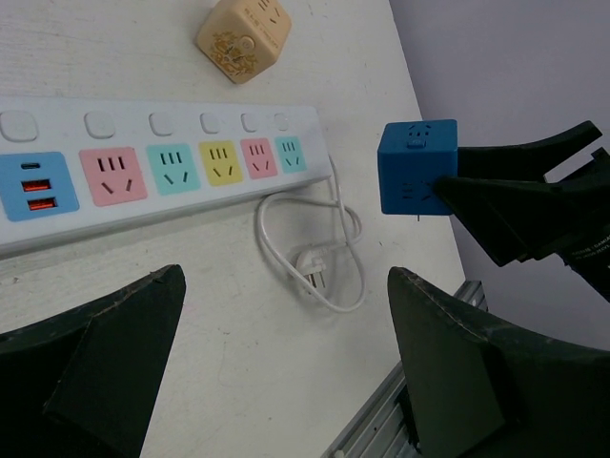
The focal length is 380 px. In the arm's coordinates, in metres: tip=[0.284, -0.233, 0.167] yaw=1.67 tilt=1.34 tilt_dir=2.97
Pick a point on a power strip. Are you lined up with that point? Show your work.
Power strip: at (162, 176)
Going straight down, the gripper lands at: (120, 306)
Error right in the picture ≈ -0.001 m
Error up in the picture ≈ 0.082 m
Picture right, in the arm's axes = (cos(yaw), sin(yaw)) = (cos(1.67), sin(1.67)) = (-0.099, 0.995)
Picture up, in the arm's axes = (-sin(yaw), cos(yaw)) = (-0.995, -0.099)
Move = error right · picture right + error up · picture up = -0.001 · (-0.099, 0.995) + 0.082 · (-0.995, -0.099) = (-0.081, -0.009) m
New position = tip + move = (0.284, -0.233) + (-0.081, -0.009) = (0.203, -0.242) m
Distance to move = √((-0.081)² + (-0.009)²) = 0.081 m
Lined up (within 0.02 m)? 0.081 ≥ 0.02, so no
